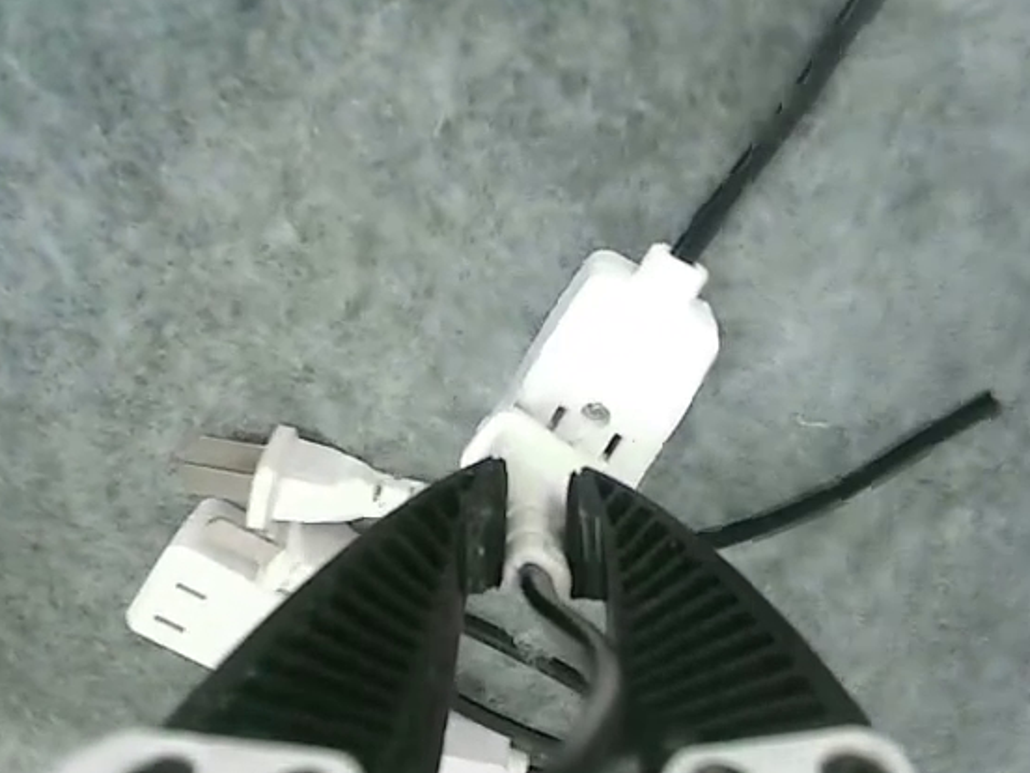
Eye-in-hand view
Input: How wide must the gripper open to fit around the outlet socket at (x=609, y=363), in mm? Just the number.
Output: 28
Input: From the camera, how far is the white plug at (x=532, y=465), in mm? Just the number.
Output: 139
